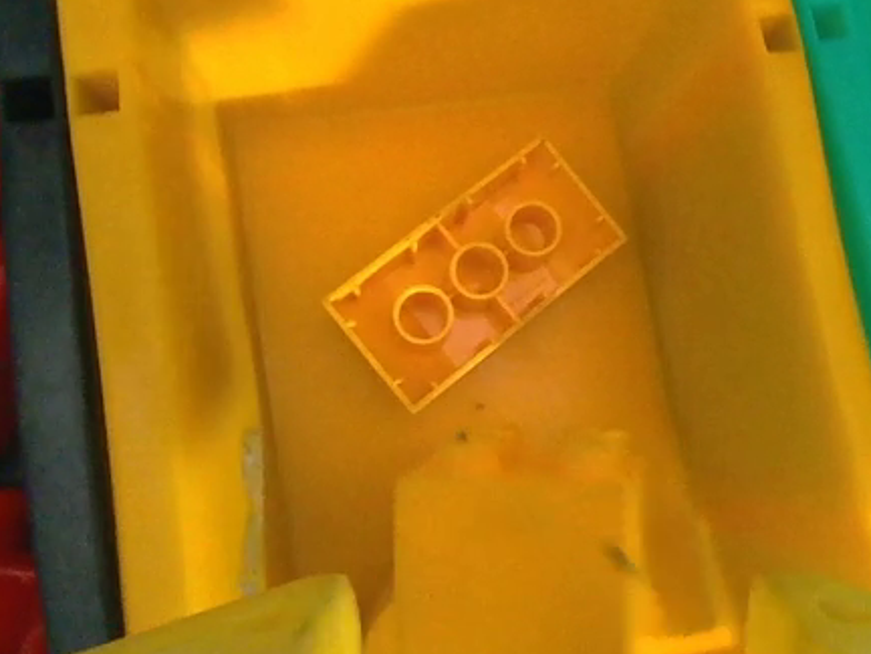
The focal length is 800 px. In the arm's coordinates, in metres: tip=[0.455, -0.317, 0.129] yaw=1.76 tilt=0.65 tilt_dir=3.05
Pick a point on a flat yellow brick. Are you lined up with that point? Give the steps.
Flat yellow brick: at (474, 273)
Where the gripper would land, going straight down: (521, 586)
Gap right in the picture: about 0.000 m
Gap up in the picture: about 0.060 m
Picture right, in the arm's axes = (cos(yaw), sin(yaw)) = (cos(1.76), sin(1.76)) = (-0.188, 0.982)
Picture up, in the arm's axes = (-sin(yaw), cos(yaw)) = (-0.982, -0.188)
Move = gap right * picture right + gap up * picture up = 0.000 * (-0.188, 0.982) + 0.060 * (-0.982, -0.188) = (-0.059, -0.011) m
Target = tip + move = (0.455, -0.317) + (-0.059, -0.011) = (0.396, -0.328) m
Length of the move = sqrt((-0.059)^2 + (-0.011)^2) = 0.060 m
Lined up (within 0.02 m)? 0.060 >= 0.02, so no
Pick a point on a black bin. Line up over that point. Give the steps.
Black bin: at (33, 241)
Where the gripper would land, going straight down: (521, 586)
Gap right in the picture: about -0.071 m
Gap up in the picture: about 0.050 m
Picture right, in the arm's axes = (cos(yaw), sin(yaw)) = (cos(1.76), sin(1.76)) = (-0.188, 0.982)
Picture up, in the arm's axes = (-sin(yaw), cos(yaw)) = (-0.982, -0.188)
Move = gap right * picture right + gap up * picture up = -0.071 * (-0.188, 0.982) + 0.050 * (-0.982, -0.188) = (-0.036, -0.079) m
Target = tip + move = (0.455, -0.317) + (-0.036, -0.079) = (0.419, -0.396) m
Length of the move = sqrt((-0.036)^2 + (-0.079)^2) = 0.087 m
Lined up to begin with (within 0.02 m)? 0.087 >= 0.02, so no
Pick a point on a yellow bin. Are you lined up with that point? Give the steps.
Yellow bin: at (700, 101)
Where the gripper would land, going straight down: (521, 586)
Gap right in the picture: about 0.041 m
Gap up in the picture: about 0.089 m
Picture right, in the arm's axes = (cos(yaw), sin(yaw)) = (cos(1.76), sin(1.76)) = (-0.188, 0.982)
Picture up, in the arm's axes = (-sin(yaw), cos(yaw)) = (-0.982, -0.188)
Move = gap right * picture right + gap up * picture up = 0.041 * (-0.188, 0.982) + 0.089 * (-0.982, -0.188) = (-0.095, 0.024) m
Target = tip + move = (0.455, -0.317) + (-0.095, 0.024) = (0.360, -0.293) m
Length of the move = sqrt((-0.095)^2 + 0.024^2) = 0.098 m
Lined up (within 0.02 m)? 0.098 >= 0.02, so no
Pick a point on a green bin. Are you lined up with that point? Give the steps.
Green bin: at (861, 39)
Where the gripper would land, going straight down: (521, 586)
Gap right in the picture: about 0.062 m
Gap up in the picture: about 0.092 m
Picture right, in the arm's axes = (cos(yaw), sin(yaw)) = (cos(1.76), sin(1.76)) = (-0.188, 0.982)
Picture up, in the arm's axes = (-sin(yaw), cos(yaw)) = (-0.982, -0.188)
Move = gap right * picture right + gap up * picture up = 0.062 * (-0.188, 0.982) + 0.092 * (-0.982, -0.188) = (-0.102, 0.044) m
Target = tip + move = (0.455, -0.317) + (-0.102, 0.044) = (0.353, -0.273) m
Length of the move = sqrt((-0.102)^2 + 0.044^2) = 0.111 m
Lined up (within 0.02 m)? 0.111 >= 0.02, so no
